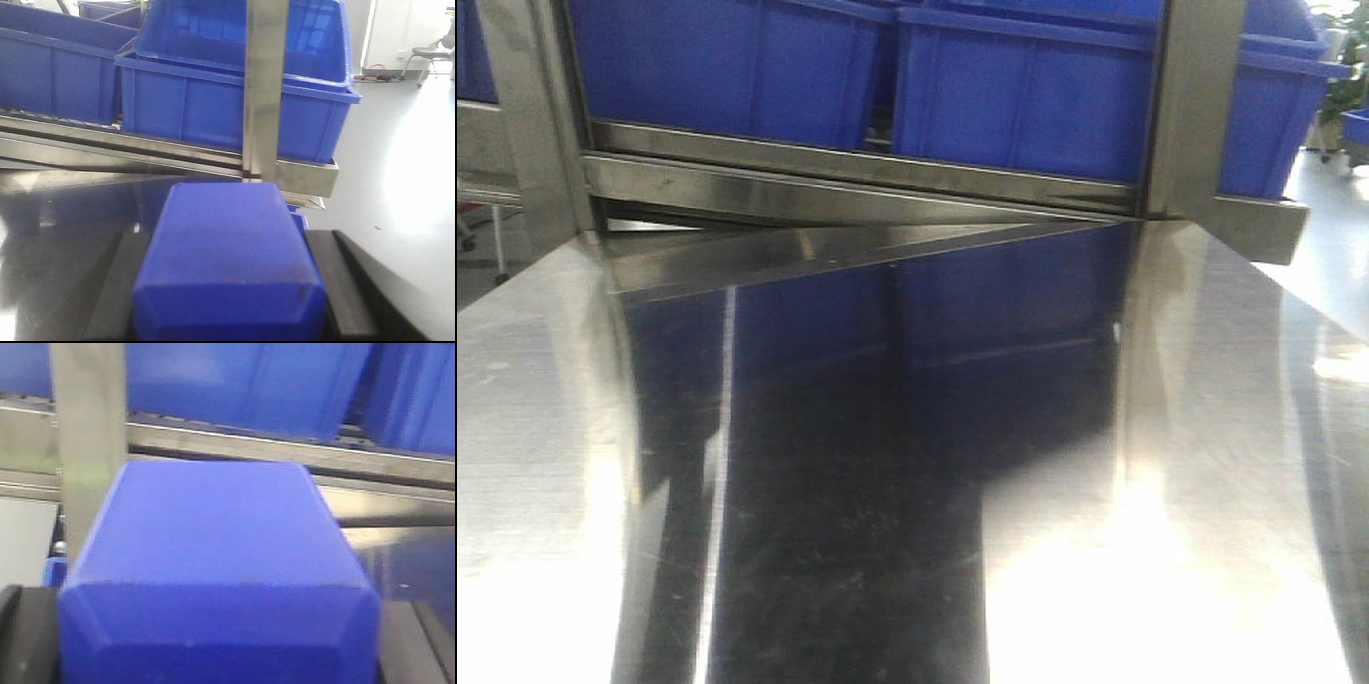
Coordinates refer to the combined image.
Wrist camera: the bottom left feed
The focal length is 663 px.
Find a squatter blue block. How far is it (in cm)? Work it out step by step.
Position in the image: (213, 606)
Endpoints: (60, 648), (377, 657)
Span in the image = sqrt((377 - 60)^2 + (657 - 648)^2) = 317 px
Actual span ≈ 4.1 cm
Distance = focal length * actual span / span in the image = 663 * 4.1 / 317 = 8.6 cm
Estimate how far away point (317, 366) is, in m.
0.751
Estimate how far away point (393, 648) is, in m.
0.097
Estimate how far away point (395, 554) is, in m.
0.647
